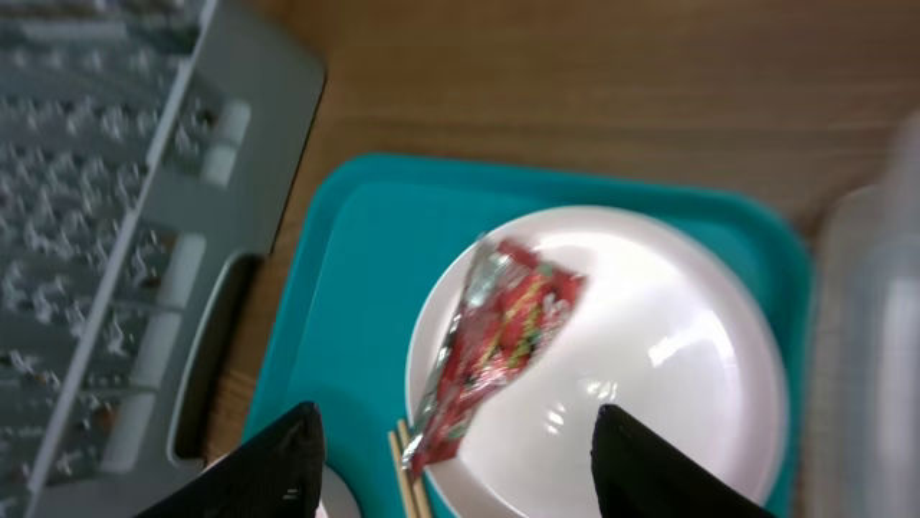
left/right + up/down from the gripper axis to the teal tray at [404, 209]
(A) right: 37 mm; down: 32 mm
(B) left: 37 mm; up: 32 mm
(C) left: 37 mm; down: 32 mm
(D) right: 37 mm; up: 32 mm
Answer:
C
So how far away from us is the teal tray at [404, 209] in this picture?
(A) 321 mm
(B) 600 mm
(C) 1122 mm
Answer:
A
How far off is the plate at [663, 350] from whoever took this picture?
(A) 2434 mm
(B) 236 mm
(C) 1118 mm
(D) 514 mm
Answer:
B
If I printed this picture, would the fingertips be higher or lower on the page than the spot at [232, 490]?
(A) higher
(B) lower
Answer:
A
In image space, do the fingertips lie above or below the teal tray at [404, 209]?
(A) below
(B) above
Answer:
A
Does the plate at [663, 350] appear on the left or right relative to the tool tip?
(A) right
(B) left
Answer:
A
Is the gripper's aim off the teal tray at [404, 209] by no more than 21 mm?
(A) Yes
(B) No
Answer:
B
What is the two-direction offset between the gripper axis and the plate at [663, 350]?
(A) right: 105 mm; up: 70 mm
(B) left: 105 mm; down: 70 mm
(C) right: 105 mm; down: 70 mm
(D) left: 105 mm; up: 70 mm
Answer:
C
